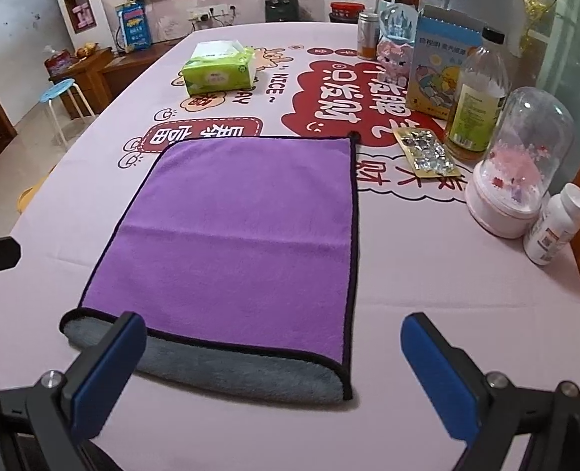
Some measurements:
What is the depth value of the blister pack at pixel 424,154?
About 15.5 inches
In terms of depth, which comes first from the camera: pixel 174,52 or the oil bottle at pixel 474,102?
The oil bottle at pixel 474,102
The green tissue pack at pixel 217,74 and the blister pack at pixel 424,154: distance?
About 15.8 inches
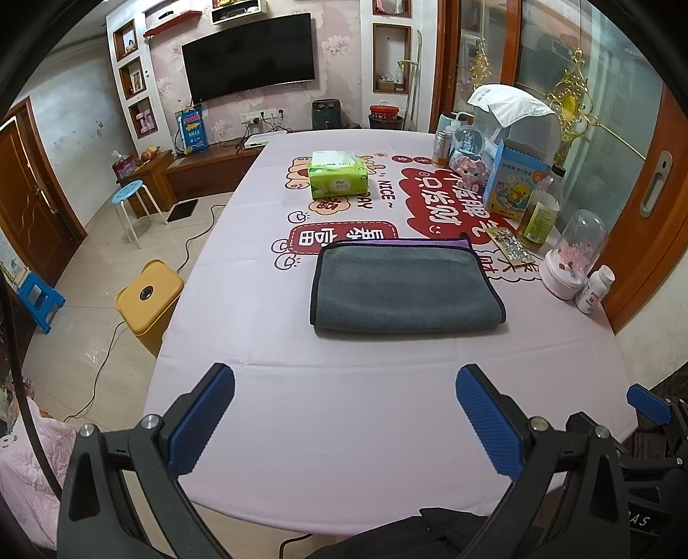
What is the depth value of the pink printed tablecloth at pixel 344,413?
About 12.0 inches
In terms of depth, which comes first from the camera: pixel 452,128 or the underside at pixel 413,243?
The underside at pixel 413,243
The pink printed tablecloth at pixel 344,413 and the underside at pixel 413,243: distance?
About 12.8 inches
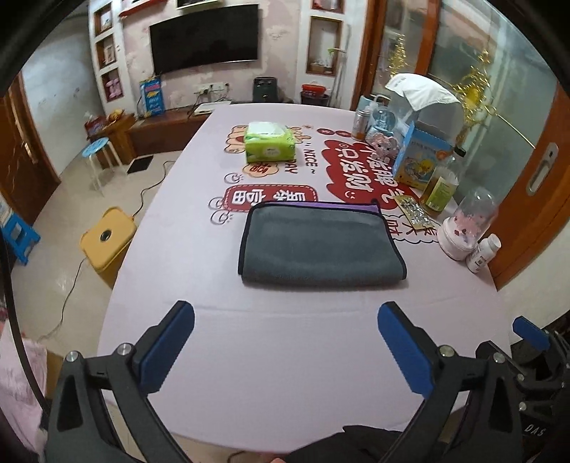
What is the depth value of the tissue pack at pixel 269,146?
About 21.0 inches
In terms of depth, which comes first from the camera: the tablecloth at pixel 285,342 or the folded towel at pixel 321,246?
The tablecloth
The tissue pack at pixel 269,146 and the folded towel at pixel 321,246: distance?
About 12.1 inches
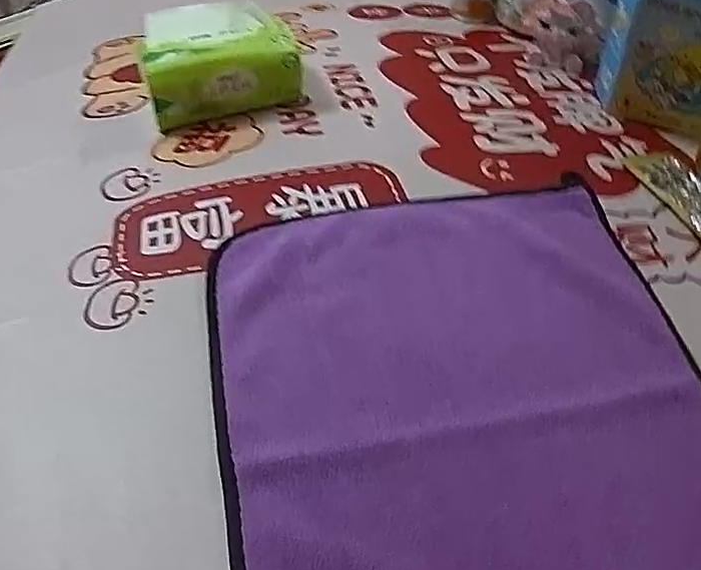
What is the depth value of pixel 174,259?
About 16.0 inches
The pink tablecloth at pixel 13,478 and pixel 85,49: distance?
About 22.8 inches
